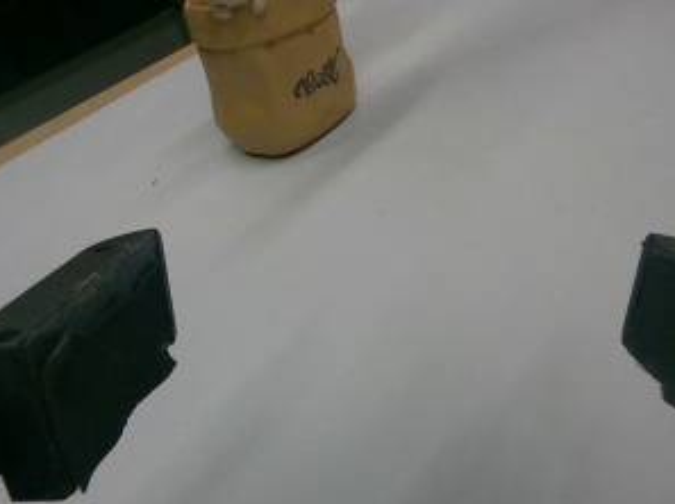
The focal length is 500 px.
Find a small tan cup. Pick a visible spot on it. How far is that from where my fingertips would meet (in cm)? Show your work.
Where the fingertips would meet: at (407, 281), depth ≈ 11.2 cm
Small tan cup: at (278, 66), depth ≈ 24.2 cm
Forward = object depth − fingertip depth = 24.2 − 11.2 = 13.0 cm
Right of the fingertips ≈ -5.2 cm
Down from the fingertips ≈ -10.3 cm
Total distance = √(forward² + right² + down²) = √(13.0² + (-5.2)² + (-10.3)²) = 17.4 cm
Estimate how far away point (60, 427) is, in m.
0.065
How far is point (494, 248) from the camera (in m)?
0.194
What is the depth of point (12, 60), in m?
1.415
